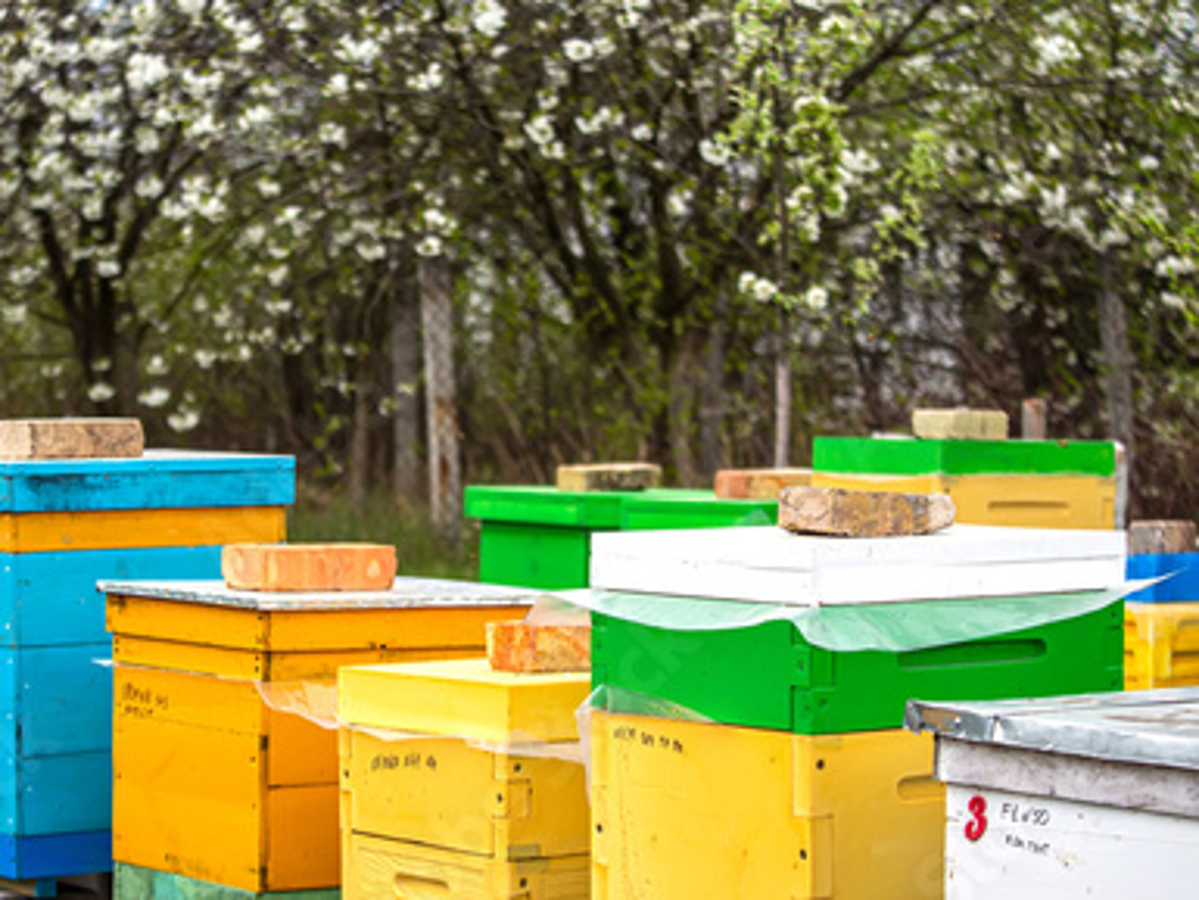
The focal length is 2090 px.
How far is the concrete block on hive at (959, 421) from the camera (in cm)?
713.3
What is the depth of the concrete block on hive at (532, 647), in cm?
423.4
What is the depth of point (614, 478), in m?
6.859
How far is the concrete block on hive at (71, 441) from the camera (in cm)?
556.2
